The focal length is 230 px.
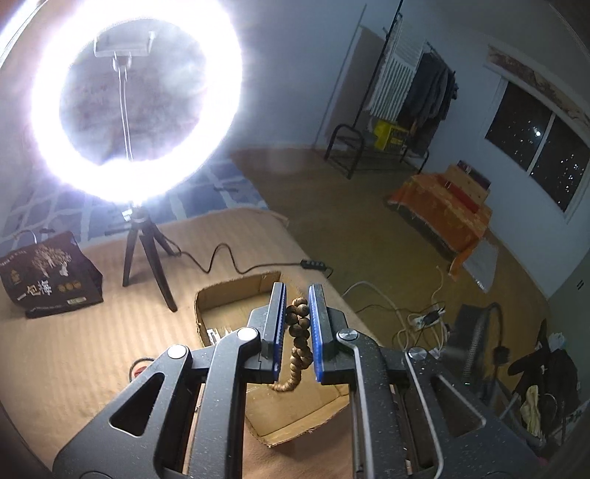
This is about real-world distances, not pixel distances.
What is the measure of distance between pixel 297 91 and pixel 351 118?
0.716 m

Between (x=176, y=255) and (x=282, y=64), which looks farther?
(x=282, y=64)

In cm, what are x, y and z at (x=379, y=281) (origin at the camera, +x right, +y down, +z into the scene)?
(39.8, 23.1, 100.6)

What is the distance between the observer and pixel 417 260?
47.50 inches

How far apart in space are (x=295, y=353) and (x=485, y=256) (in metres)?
2.257

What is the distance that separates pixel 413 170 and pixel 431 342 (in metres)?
2.450

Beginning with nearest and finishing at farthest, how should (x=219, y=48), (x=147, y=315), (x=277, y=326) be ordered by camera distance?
(x=277, y=326) < (x=219, y=48) < (x=147, y=315)

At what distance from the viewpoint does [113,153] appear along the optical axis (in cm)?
19.1

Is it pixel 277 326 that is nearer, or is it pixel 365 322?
pixel 277 326

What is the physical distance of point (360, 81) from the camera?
1752mm

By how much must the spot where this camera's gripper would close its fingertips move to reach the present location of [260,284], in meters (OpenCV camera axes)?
(-0.063, 0.059, 0.270)

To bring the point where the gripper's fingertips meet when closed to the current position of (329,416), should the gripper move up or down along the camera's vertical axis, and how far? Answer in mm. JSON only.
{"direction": "down", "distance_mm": 215}

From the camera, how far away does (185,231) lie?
0.490 metres

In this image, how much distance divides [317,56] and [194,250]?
175.1 cm

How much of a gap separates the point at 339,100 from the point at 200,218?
1.859 m

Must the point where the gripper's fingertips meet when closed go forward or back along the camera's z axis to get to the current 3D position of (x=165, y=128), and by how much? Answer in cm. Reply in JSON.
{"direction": "forward", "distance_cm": 7.4}

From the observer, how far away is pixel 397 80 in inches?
57.19

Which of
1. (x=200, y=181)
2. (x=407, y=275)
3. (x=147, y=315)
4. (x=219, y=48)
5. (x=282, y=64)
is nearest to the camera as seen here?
(x=219, y=48)

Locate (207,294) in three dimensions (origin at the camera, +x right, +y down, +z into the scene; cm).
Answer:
(-14.4, 10.2, 34.3)

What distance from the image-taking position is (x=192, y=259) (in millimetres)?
438

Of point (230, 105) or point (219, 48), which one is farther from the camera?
point (230, 105)

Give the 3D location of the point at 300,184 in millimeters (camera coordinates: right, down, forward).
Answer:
(31, -320, 1492)

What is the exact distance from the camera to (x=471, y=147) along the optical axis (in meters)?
1.946

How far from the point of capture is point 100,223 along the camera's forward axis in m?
0.431

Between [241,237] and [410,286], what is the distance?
90.4cm

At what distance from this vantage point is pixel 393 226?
142.2cm

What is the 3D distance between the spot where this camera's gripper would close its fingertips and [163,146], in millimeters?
219
